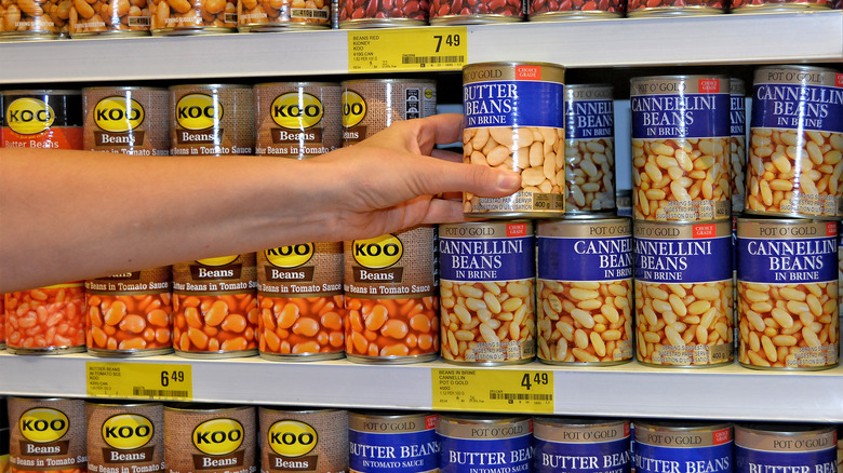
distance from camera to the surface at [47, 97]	48.6in
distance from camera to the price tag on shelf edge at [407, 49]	44.4in
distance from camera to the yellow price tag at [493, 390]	45.0in
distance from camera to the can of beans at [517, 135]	41.8in
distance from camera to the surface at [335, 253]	47.6in
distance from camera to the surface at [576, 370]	44.4in
